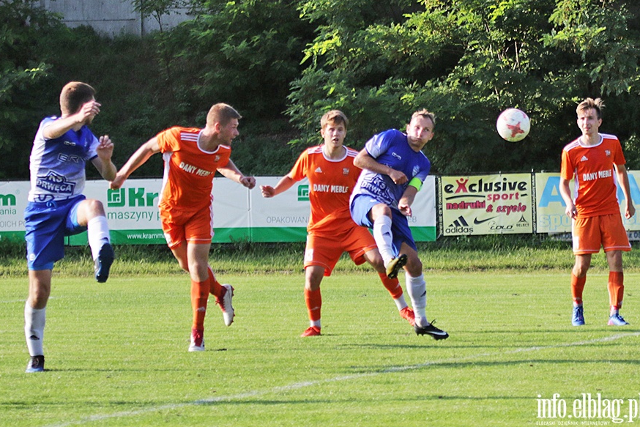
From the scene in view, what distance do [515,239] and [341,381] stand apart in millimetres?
29079

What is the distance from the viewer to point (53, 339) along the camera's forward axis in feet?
55.9

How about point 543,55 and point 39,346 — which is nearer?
point 39,346

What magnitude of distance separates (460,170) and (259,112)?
1385 cm

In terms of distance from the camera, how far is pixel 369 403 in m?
10.4

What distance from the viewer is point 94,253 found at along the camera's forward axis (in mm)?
11682

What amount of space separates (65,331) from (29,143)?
36027 mm

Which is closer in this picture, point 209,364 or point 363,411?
point 363,411

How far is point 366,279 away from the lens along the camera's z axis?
34153 millimetres

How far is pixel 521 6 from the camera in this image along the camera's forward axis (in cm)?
4903

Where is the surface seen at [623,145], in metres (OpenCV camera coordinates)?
(8.91, -2.00, 50.52)

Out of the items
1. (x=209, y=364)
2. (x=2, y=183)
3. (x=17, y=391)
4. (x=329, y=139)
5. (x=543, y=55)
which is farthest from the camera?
(x=543, y=55)

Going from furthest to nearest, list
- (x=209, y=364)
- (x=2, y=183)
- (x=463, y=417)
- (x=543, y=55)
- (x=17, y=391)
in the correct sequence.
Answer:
(x=543, y=55) → (x=2, y=183) → (x=209, y=364) → (x=17, y=391) → (x=463, y=417)

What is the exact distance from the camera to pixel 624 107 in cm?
5165

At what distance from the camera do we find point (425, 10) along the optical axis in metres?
55.3

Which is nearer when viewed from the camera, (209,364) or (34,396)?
(34,396)

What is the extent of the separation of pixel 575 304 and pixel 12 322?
6604 millimetres

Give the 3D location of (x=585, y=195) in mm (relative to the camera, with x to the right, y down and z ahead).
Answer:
(2870, -198, 18605)

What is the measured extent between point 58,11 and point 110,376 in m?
56.9

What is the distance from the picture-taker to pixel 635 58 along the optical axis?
45898mm

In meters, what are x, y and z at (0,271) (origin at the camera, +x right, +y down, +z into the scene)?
(-7.23, 1.31, 38.95)

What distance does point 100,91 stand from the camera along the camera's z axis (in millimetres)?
63677

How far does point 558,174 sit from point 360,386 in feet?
93.2
